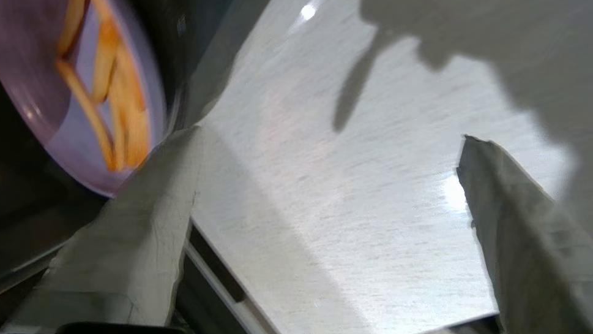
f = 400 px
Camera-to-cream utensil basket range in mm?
I don't see the cream utensil basket anywhere in the frame.
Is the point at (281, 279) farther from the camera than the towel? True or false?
I don't see the towel anywhere in the frame.
Is the plate more remote from the camera than the point at (582, 56)? True or false?
True.
